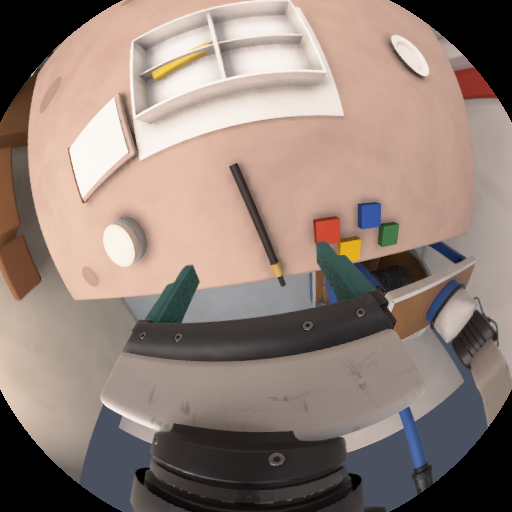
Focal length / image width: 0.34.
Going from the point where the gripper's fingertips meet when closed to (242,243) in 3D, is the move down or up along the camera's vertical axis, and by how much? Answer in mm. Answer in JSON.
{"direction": "up", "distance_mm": 31}

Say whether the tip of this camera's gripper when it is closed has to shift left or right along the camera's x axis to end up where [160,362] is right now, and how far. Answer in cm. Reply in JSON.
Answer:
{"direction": "left", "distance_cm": 3.3}

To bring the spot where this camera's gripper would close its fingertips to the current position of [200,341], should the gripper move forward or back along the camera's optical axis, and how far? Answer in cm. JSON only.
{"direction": "back", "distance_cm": 9.5}

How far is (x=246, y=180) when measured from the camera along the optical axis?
11.21 inches

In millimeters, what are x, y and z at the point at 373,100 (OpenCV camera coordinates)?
(238, -315, 191)

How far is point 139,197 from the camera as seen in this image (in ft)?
0.96

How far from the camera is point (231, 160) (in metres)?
0.27

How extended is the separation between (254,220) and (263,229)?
0.077 feet

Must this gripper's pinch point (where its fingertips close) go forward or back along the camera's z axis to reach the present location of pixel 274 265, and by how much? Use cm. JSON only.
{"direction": "forward", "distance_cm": 18.6}

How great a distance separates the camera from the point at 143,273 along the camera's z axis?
1.230 ft

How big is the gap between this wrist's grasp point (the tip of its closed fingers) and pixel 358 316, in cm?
10.8

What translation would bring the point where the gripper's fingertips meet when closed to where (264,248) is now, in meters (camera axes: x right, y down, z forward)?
(0.018, -0.021, 0.177)

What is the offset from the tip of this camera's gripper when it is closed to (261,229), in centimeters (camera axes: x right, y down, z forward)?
(1.1, -5.4, 15.6)

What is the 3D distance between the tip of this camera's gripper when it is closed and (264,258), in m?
0.20

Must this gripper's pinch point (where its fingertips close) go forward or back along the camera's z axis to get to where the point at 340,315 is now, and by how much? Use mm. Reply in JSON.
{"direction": "back", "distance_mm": 97}

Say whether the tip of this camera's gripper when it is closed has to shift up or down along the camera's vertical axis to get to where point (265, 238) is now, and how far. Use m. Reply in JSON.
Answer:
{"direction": "up", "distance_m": 0.039}

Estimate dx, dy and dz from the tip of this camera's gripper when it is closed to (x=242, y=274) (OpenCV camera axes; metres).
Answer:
(-0.027, 0.033, 0.218)

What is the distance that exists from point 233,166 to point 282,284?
25.0cm

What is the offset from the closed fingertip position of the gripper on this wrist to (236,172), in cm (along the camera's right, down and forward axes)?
(-3.1, -14.5, 11.1)
